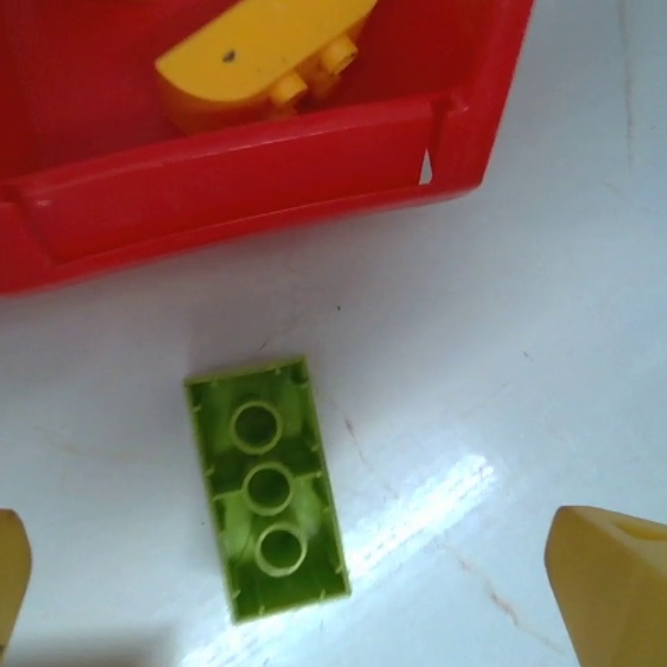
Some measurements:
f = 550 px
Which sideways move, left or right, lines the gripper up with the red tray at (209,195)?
left
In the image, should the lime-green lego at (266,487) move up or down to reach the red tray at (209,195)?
up
